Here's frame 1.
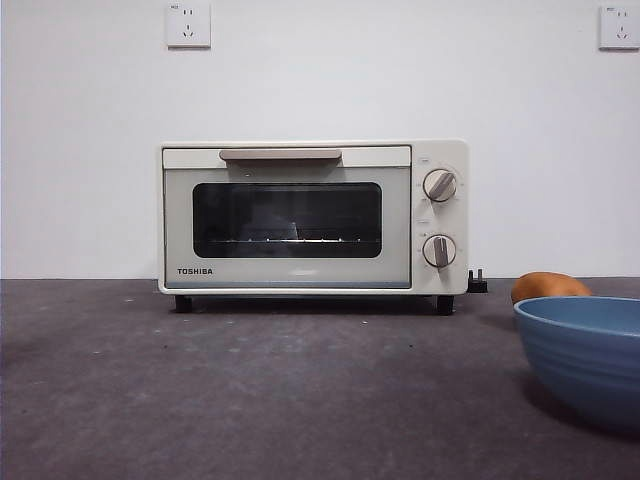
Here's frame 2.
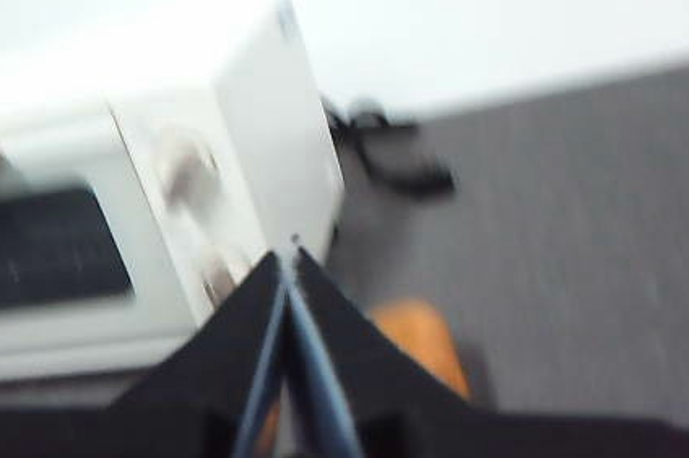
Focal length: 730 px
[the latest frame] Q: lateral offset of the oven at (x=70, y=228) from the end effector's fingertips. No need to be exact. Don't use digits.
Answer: fourteen centimetres to the left
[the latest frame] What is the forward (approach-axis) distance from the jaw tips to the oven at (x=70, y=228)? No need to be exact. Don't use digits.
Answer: twenty-nine centimetres
